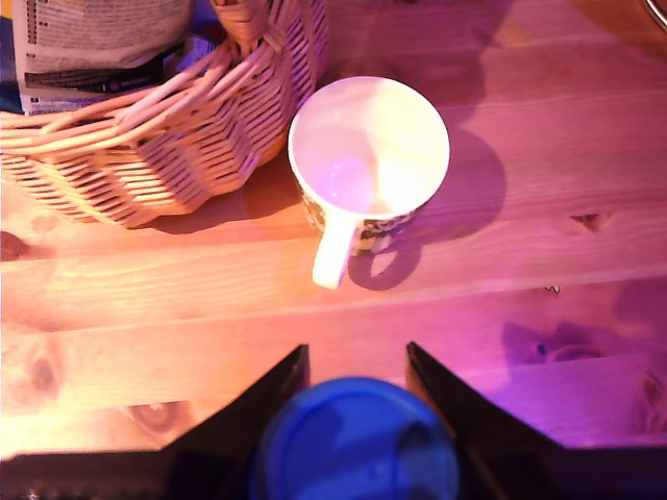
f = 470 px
**Question:** The coffee cup near <368, 157> is how far from the camera? Give it in inches. Roughly is fine.
**Answer:** approximately 12 inches

**Question:** Measure the width of the coffee cup near <368, 157> from the image. Give it in inches. Roughly is fine.
**Answer:** approximately 3 inches

